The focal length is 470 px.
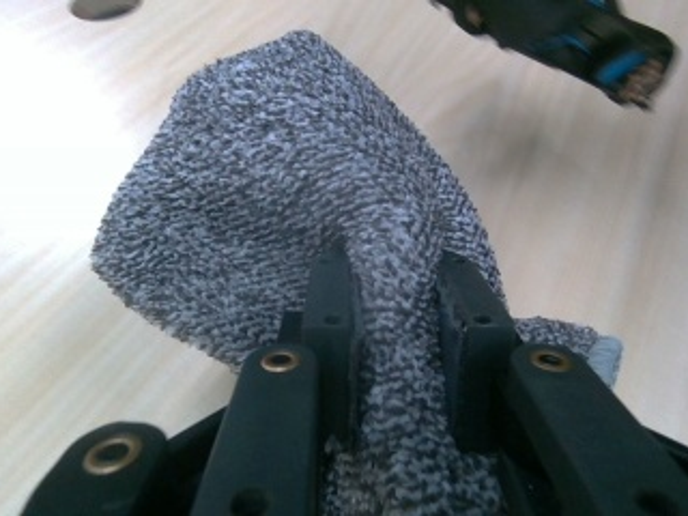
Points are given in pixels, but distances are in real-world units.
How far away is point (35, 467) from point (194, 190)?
0.134 m

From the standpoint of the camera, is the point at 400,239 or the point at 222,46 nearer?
the point at 400,239

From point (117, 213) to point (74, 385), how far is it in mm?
110

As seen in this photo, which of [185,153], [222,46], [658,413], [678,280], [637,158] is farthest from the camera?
[222,46]

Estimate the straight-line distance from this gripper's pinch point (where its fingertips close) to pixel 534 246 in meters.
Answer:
0.135

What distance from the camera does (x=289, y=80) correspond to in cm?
10.5

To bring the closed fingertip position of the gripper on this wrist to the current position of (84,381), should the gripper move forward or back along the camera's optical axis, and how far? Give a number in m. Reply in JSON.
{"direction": "forward", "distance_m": 0.066}

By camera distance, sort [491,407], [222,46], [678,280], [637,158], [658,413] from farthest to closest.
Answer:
[222,46]
[637,158]
[678,280]
[658,413]
[491,407]

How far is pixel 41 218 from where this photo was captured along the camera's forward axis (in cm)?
22.4

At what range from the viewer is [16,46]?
0.994 feet

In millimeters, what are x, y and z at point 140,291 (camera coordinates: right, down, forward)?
(-44, 7, 102)

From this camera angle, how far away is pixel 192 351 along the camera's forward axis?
0.616 feet

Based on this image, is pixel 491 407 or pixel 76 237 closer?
pixel 491 407

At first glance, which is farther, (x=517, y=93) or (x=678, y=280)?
(x=517, y=93)

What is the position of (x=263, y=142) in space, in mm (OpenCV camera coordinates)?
(-17, -24, 96)

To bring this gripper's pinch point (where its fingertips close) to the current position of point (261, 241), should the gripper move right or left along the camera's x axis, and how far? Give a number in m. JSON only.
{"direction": "left", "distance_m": 0.027}

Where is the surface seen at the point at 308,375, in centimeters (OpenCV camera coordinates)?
(-0.5, 1.6, 6.4)

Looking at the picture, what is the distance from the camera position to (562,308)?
20.2 cm

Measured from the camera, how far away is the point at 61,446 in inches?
6.55

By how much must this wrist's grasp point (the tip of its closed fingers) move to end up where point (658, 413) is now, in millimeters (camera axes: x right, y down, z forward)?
(111, 52, 64)

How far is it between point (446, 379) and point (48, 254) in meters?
0.204

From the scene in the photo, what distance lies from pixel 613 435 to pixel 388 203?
0.055 m

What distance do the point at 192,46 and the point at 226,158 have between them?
254 mm

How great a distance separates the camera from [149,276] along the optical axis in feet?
0.330

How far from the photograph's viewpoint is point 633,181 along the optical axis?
0.246 meters

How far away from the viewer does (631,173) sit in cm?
24.9

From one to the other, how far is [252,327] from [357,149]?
1.71 inches
